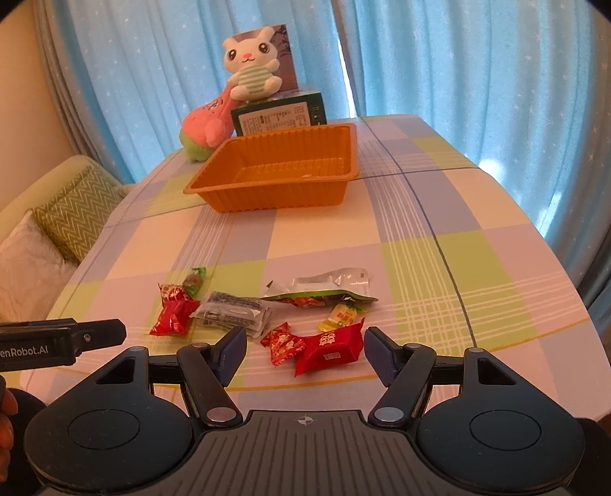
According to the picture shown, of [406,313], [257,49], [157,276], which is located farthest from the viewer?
[257,49]

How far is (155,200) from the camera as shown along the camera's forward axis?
0.577 meters

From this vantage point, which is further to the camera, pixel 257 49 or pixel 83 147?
pixel 83 147

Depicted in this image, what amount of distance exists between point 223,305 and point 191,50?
0.986 m

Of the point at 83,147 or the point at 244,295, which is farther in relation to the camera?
the point at 83,147

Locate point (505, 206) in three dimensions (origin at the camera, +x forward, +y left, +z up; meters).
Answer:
(0.367, -0.316, 0.091)

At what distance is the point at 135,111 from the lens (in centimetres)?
103.8

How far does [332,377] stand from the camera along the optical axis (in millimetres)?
240

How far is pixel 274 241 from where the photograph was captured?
1.302ft

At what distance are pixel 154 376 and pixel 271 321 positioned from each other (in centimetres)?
22.2

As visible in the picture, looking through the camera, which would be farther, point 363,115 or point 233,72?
point 363,115

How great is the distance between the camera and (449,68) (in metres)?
0.638

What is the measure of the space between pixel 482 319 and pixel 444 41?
82.6 cm

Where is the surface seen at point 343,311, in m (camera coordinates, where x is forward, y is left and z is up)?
(0.276, -0.037, -0.047)

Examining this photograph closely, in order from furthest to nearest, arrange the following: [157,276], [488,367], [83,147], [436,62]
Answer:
[83,147] → [436,62] → [157,276] → [488,367]

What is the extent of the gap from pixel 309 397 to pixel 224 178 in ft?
1.446

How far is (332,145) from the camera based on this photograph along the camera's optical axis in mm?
528

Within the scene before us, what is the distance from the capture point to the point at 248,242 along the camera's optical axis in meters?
0.407

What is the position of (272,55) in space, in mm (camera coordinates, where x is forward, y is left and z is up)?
(522, 76, 475)

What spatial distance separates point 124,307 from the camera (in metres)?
0.350

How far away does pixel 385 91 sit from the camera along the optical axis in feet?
2.564

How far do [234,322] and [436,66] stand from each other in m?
0.892

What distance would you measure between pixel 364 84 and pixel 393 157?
0.403 metres
